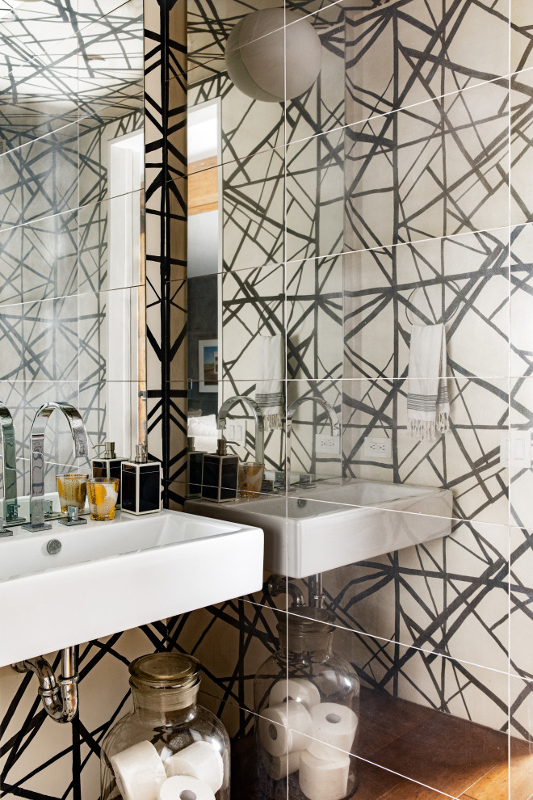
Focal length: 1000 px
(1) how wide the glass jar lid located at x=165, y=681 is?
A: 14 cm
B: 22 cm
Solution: A
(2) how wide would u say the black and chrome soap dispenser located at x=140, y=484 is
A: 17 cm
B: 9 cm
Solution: B
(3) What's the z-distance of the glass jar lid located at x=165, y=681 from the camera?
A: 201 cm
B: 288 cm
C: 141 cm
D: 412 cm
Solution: A
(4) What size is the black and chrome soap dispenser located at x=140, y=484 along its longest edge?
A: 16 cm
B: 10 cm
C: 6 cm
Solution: A
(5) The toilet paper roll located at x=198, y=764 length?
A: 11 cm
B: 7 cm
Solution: A
